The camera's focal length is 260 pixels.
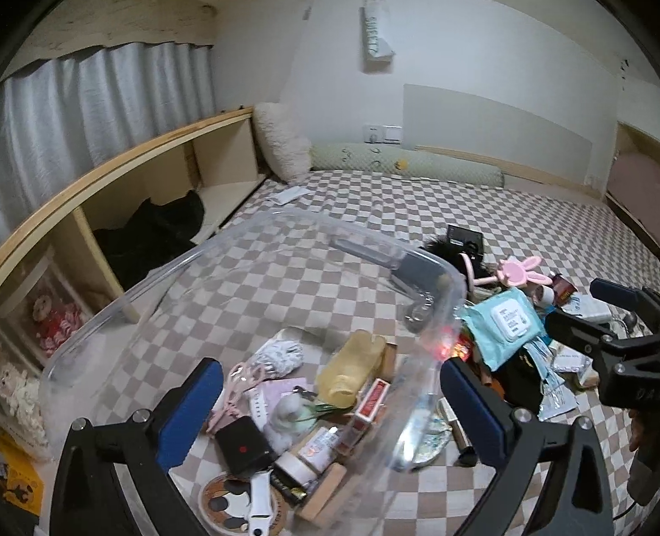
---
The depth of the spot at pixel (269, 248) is 351 mm.
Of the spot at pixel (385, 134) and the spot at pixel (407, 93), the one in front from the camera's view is the spot at pixel (407, 93).
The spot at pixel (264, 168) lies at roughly 958 mm from the camera.
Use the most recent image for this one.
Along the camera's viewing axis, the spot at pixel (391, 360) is 313 mm out.
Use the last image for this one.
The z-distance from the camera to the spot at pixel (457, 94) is 871 mm.
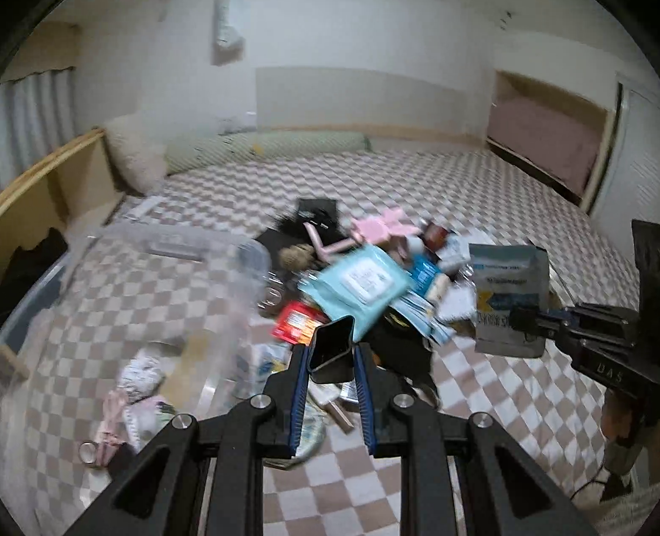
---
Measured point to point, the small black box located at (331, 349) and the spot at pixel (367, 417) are 47 mm apart.
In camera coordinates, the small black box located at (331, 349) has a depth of 116 mm.
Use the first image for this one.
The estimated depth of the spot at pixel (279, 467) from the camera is 219 mm.
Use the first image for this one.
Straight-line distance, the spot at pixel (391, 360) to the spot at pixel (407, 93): 1110 mm.
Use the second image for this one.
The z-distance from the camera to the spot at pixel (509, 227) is 688 mm.
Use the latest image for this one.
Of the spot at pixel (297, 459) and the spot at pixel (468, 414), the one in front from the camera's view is the spot at pixel (297, 459).
